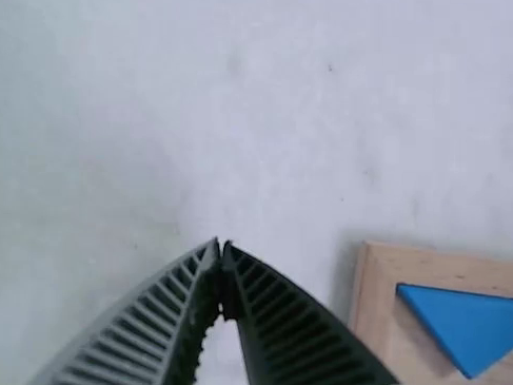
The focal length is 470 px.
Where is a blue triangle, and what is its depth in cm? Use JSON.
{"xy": [477, 329], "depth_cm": 13.2}
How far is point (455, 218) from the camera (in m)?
0.140
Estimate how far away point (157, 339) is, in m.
0.091
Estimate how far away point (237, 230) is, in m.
0.141
